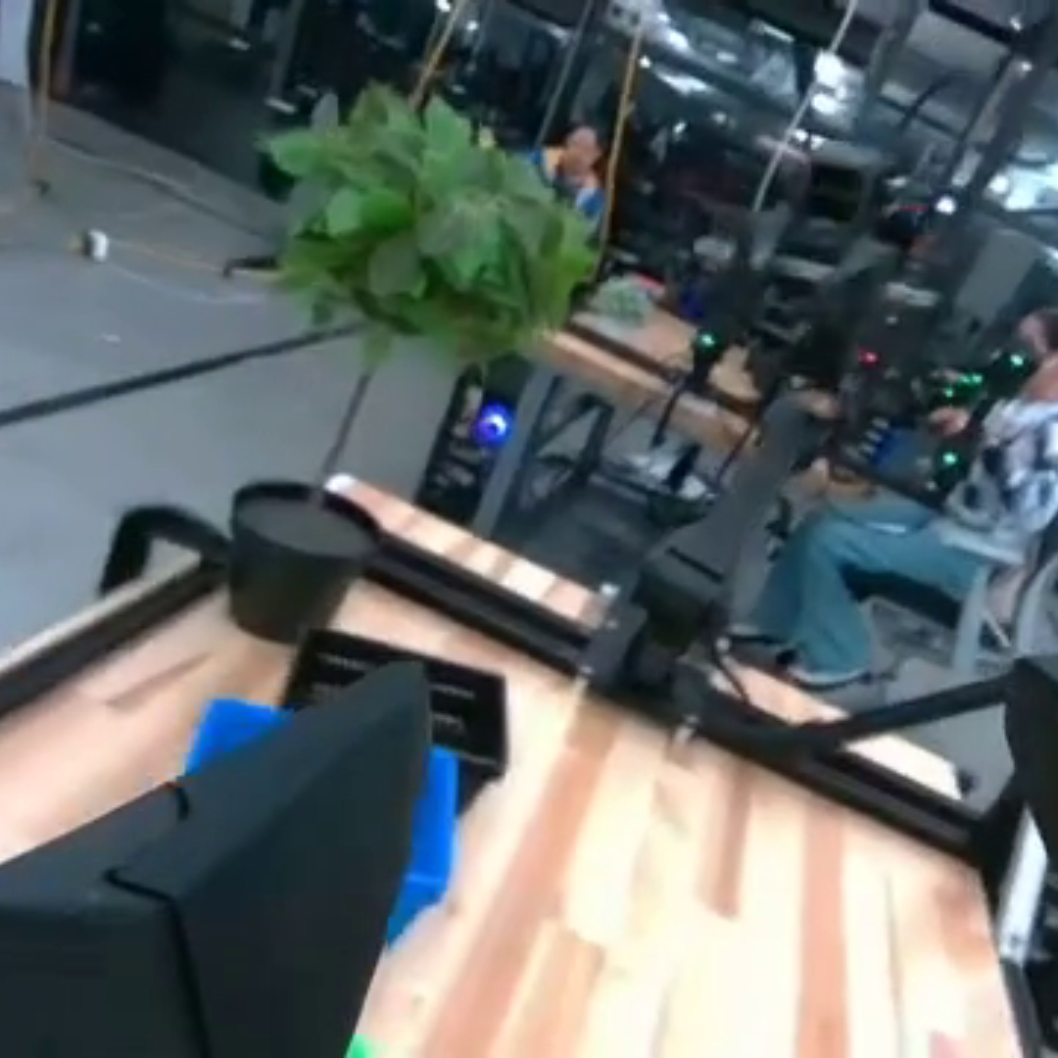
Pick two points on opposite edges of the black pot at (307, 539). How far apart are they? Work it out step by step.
True size ~ 10.4 cm
Edge pixels: (230, 562), (365, 562)
Size in the image = 365 - 230 = 135 px
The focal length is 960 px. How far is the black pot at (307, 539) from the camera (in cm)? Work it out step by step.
Distance from the camera = focal length * true size / size in the image = 960 * 10.4 / 135 = 74.0 cm
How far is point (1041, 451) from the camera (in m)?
2.48
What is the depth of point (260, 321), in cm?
391.4
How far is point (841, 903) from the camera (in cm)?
77.5
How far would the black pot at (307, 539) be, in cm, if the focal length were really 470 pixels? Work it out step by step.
Distance from the camera = focal length * true size / size in the image = 470 * 10.4 / 135 = 36.2 cm
